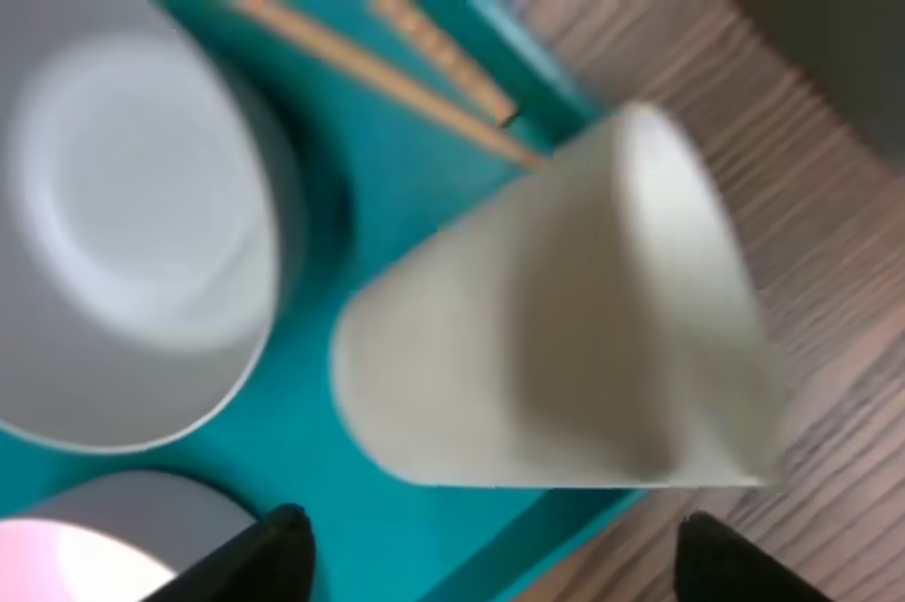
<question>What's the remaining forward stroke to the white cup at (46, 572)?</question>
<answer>About 0.078 metres.</answer>
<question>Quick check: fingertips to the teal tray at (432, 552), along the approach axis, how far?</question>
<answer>About 0.084 metres.</answer>
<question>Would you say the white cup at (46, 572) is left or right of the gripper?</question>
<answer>Left.</answer>
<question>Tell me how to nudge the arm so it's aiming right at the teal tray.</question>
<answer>Left: 0.022 metres and down: 0.093 metres.</answer>
